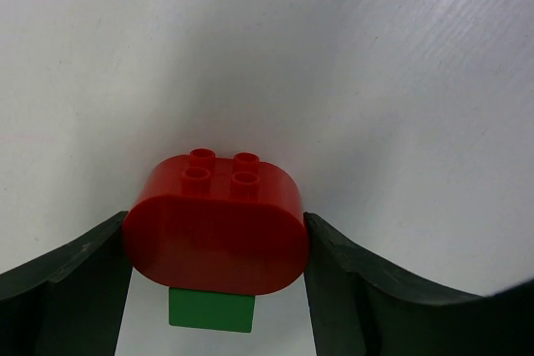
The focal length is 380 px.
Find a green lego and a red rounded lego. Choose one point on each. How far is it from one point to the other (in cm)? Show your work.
Green lego: at (211, 309), depth ≈ 13.6 cm
Red rounded lego: at (214, 232), depth ≈ 11.9 cm
Difference in the image plane ≈ 3.0 cm
Depth difference = 13.6 - 11.9 = 1.7 cm
Distance = √(difference in the image plane² + depth difference²) = √(3.0² + 1.7²) = 3.4 cm
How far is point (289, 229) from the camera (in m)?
0.117
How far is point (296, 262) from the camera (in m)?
0.123
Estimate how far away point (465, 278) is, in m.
0.162
